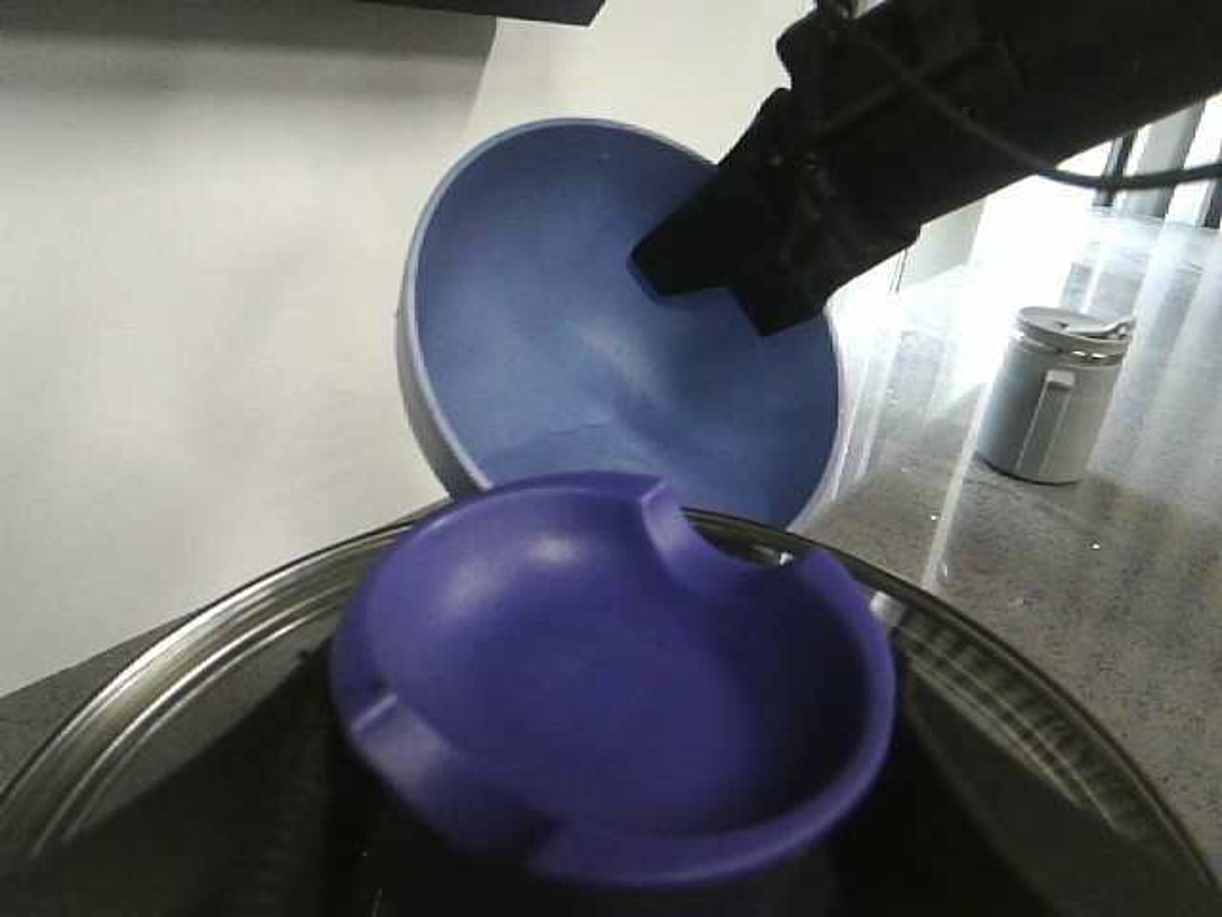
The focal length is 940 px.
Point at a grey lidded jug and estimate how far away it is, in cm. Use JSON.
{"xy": [1039, 392], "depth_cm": 72.4}
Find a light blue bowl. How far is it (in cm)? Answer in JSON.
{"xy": [575, 327], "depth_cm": 34.0}
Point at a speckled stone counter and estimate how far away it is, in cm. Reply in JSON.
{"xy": [1068, 572], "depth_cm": 63.6}
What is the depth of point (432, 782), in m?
0.078
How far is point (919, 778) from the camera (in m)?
0.099
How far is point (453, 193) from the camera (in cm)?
28.6
